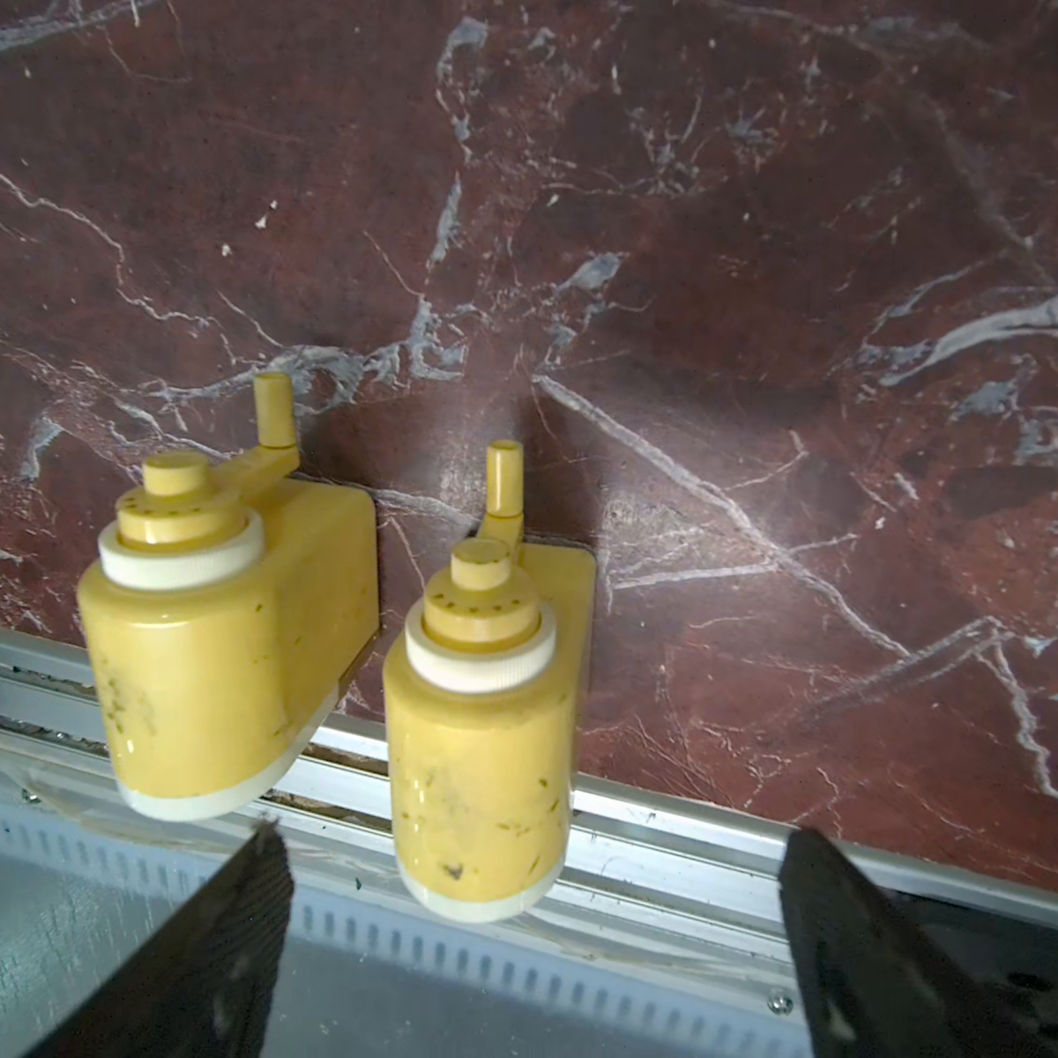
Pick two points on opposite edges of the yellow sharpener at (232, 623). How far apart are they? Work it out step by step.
Actual size ≈ 7.8 cm
Opposite edges: (133, 489), (313, 732)
Apparent size = √((313 − 133)² + (732 − 489)²) = 302 px
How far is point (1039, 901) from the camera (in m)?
0.216
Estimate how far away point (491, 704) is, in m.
0.127
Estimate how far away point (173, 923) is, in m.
0.074
